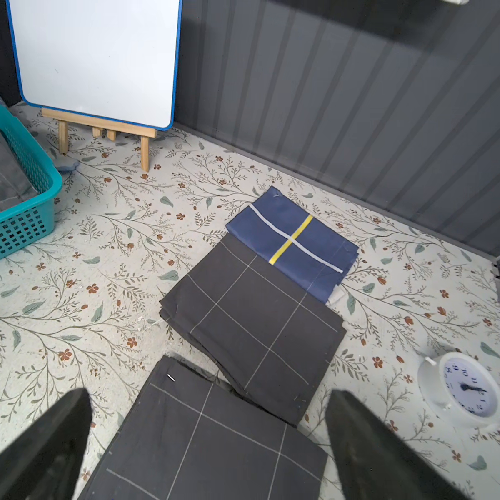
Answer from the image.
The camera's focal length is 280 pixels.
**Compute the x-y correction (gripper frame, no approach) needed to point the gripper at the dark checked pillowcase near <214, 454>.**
0.1 centimetres right and 25.8 centimetres down.

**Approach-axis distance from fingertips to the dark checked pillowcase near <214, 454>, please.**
Around 12.6 centimetres.

